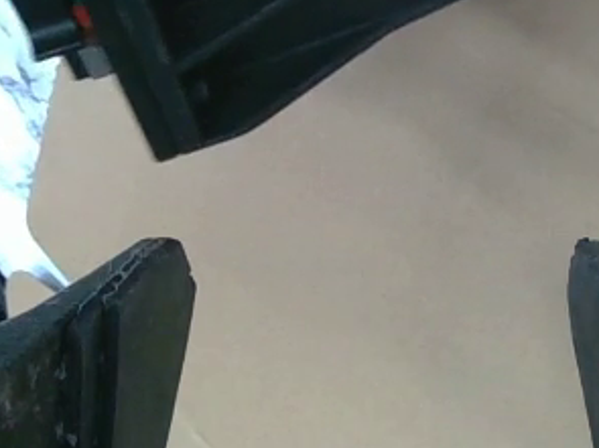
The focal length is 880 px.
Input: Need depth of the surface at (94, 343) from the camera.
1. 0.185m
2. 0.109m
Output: 2.
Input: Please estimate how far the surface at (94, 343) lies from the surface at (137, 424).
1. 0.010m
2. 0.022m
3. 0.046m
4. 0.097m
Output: 2.
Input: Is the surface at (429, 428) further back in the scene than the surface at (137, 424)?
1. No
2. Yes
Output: 2.
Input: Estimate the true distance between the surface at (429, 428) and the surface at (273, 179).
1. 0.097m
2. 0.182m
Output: 1.
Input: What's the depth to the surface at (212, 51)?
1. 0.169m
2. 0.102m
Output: 1.
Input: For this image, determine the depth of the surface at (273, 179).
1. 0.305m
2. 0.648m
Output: 1.
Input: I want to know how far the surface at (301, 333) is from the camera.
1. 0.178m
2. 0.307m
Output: 2.
